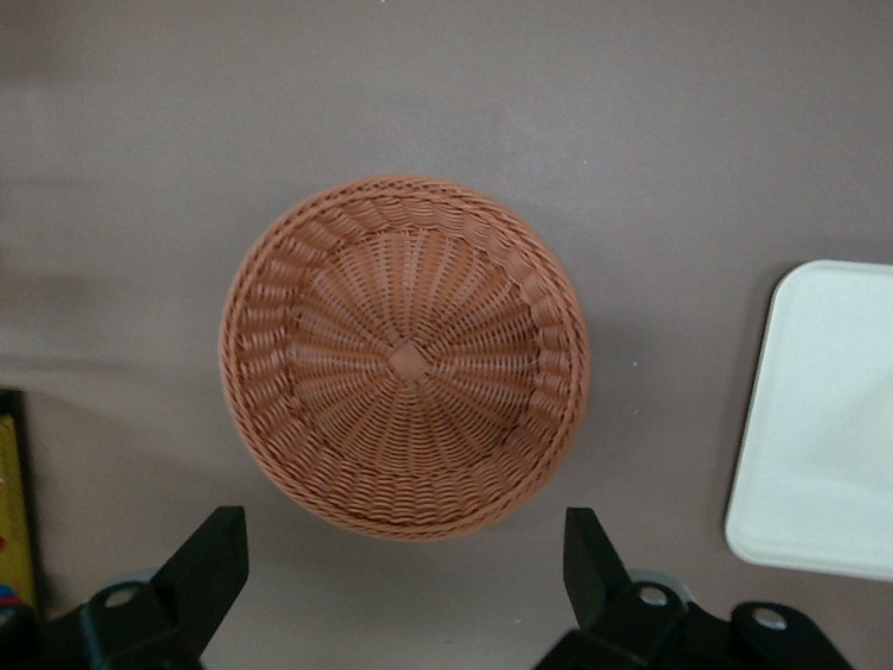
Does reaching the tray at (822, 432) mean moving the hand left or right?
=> Right
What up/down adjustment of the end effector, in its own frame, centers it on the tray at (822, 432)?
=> Down 7.1 cm
